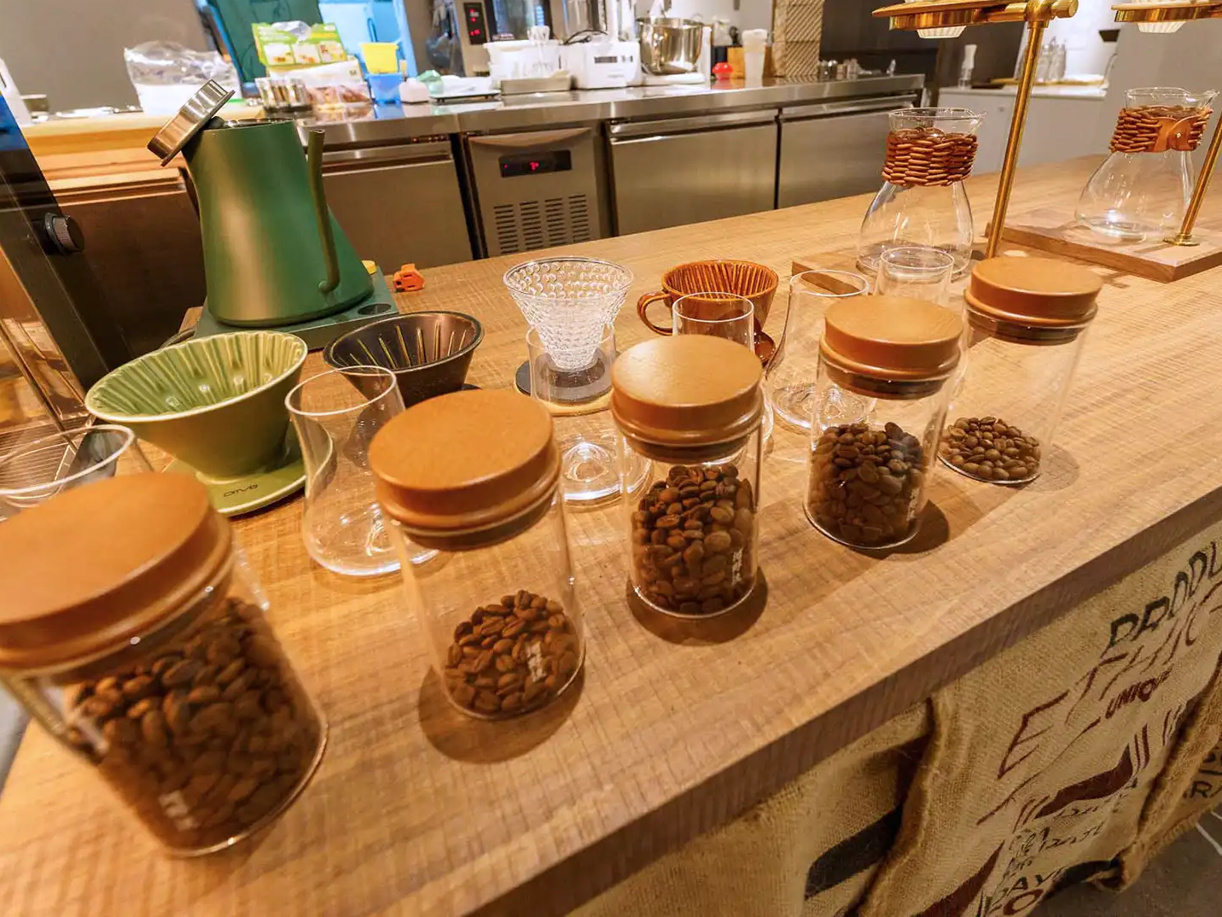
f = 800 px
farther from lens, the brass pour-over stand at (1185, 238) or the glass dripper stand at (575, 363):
brass pour-over stand
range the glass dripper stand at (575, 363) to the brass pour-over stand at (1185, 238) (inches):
23.4
